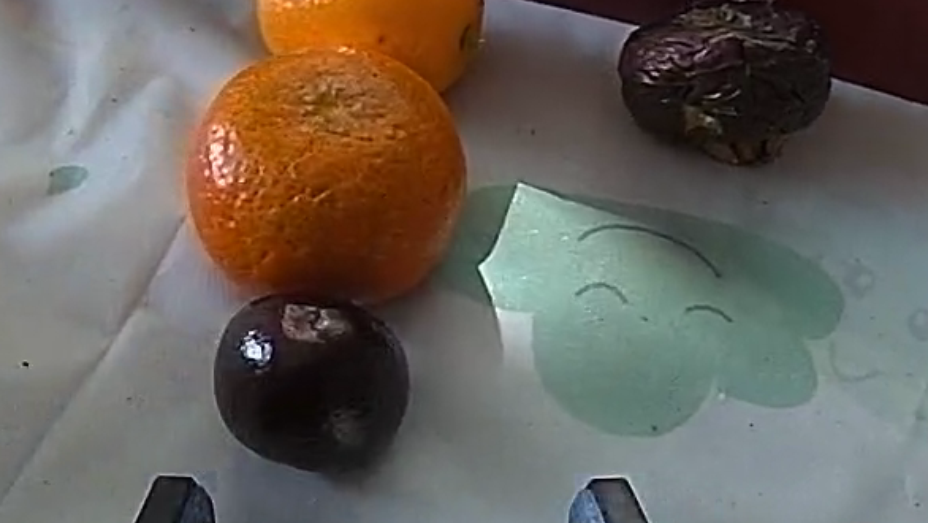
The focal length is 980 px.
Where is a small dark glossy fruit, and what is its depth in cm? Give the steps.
Location: (311, 382)
Opposite edges: (214, 375), (407, 394)
Span in pixels = sqrt((407 - 214)^2 + (394 - 375)^2) = 194 px
Actual span: about 2.6 cm
Depth = focal length * actual span / span in pixels = 980 * 2.6 / 194 = 13.1 cm
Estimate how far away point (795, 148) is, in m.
0.17
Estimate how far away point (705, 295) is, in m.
0.16
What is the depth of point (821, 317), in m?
0.15
